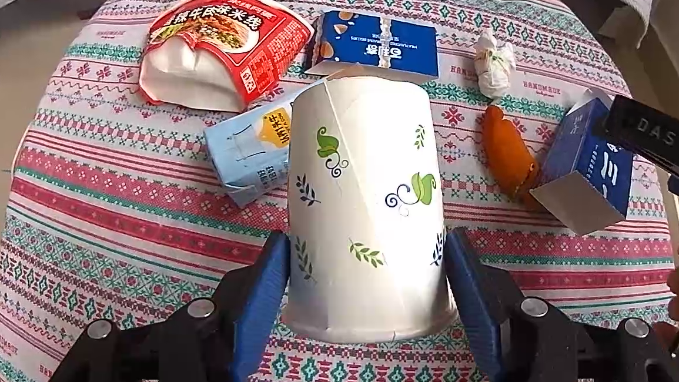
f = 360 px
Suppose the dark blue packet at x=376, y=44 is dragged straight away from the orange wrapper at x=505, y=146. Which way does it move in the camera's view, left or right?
Left
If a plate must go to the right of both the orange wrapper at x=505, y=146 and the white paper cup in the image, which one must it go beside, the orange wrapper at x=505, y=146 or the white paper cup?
The orange wrapper
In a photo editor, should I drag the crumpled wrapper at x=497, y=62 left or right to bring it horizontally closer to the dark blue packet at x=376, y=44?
Left
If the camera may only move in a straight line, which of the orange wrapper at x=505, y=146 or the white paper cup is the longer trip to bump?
The orange wrapper
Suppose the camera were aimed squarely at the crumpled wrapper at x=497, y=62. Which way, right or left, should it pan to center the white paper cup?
Left
